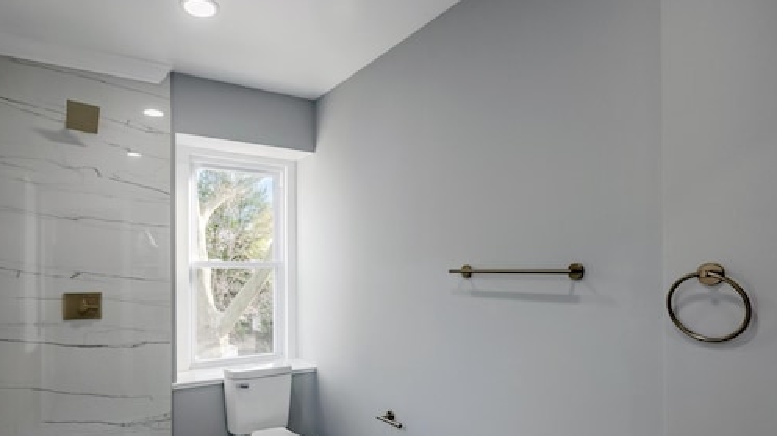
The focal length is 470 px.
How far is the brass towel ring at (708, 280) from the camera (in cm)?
110.0
